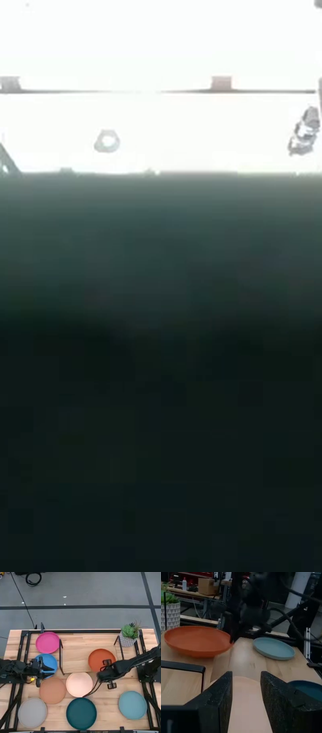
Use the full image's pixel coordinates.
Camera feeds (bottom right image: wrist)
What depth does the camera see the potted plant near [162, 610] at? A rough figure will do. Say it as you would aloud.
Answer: Fifty-seven centimetres
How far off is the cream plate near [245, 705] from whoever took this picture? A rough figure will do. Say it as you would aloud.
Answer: Thirty-six centimetres
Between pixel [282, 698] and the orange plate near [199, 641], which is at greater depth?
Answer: The orange plate near [199, 641]
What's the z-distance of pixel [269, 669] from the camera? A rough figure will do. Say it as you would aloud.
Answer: Fifty-three centimetres
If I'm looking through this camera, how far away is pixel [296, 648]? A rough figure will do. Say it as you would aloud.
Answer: Seventy-eight centimetres
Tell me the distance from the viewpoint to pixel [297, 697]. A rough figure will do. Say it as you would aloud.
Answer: Seven centimetres
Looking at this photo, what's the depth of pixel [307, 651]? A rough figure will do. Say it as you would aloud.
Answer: Seventy-one centimetres
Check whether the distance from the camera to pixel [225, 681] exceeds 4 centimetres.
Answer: Yep
